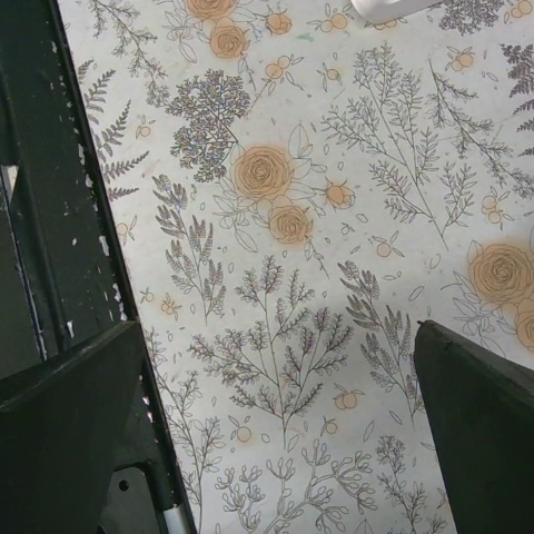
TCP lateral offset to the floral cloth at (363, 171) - right: 5.8 centimetres
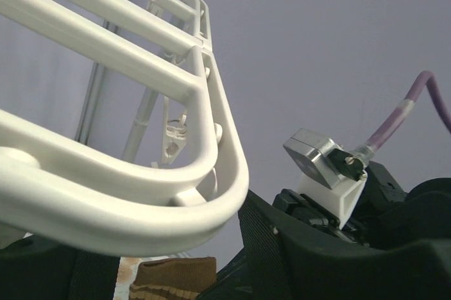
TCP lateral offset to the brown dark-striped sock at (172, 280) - left: 1.1 centimetres
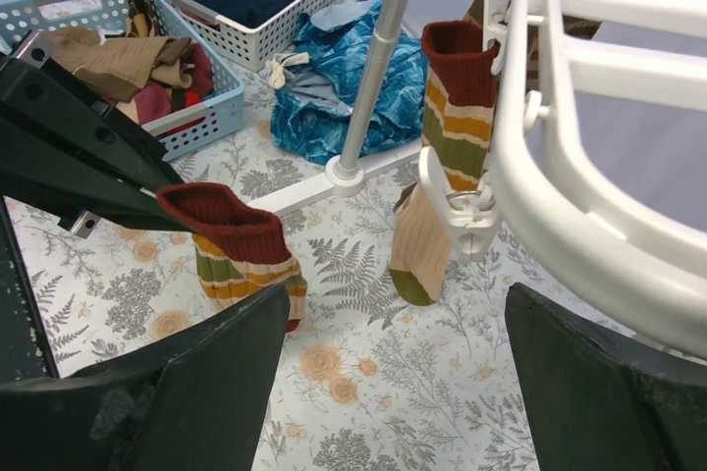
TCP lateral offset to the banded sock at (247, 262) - left: 9.0 centimetres
